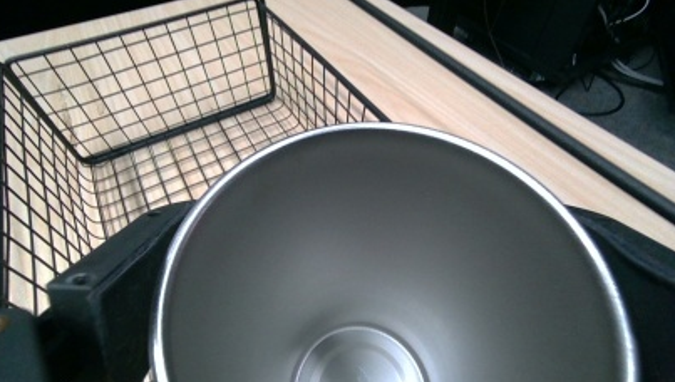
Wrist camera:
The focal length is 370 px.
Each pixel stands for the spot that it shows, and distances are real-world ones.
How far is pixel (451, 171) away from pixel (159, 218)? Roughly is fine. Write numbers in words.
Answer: Sixty-two millimetres
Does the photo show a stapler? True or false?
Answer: False
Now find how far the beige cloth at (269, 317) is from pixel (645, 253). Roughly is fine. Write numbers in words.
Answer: No beige cloth in view
